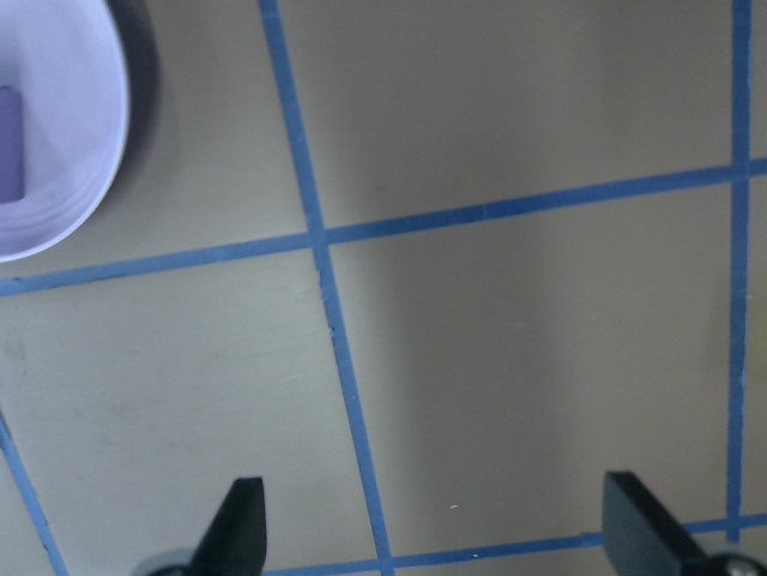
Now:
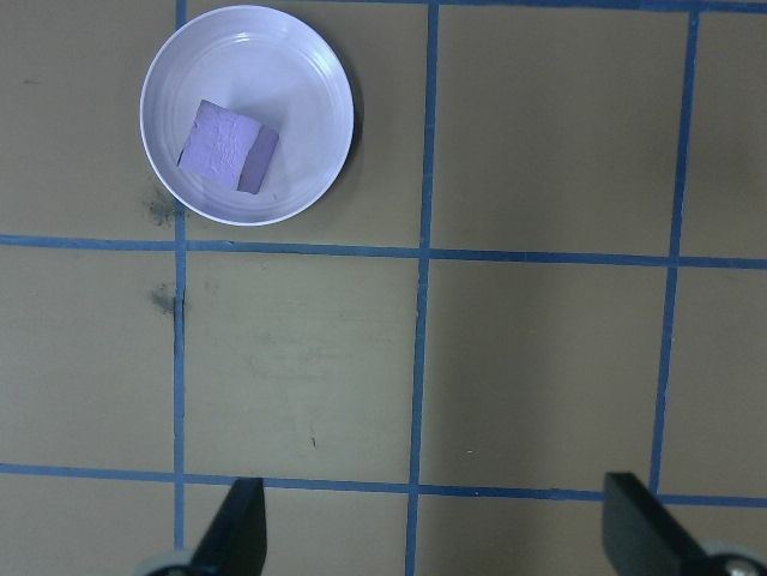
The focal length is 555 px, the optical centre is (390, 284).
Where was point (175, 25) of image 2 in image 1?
out of view
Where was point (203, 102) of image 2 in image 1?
out of view
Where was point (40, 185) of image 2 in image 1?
out of view
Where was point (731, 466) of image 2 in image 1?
out of view
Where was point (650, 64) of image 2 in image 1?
out of view
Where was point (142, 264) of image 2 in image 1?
out of view
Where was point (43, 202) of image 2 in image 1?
out of view
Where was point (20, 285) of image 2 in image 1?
out of view
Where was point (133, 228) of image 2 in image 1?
out of view
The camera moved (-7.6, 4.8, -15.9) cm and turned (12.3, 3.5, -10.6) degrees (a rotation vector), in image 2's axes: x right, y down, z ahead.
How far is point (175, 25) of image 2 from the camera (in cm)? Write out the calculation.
Same point in image 1: out of view, so can't triangulate
Depth by eye ≈ 53.0 cm
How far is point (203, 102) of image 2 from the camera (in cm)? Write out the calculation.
Same point in image 1: out of view, so can't triangulate
Depth by eye ≈ 47.2 cm
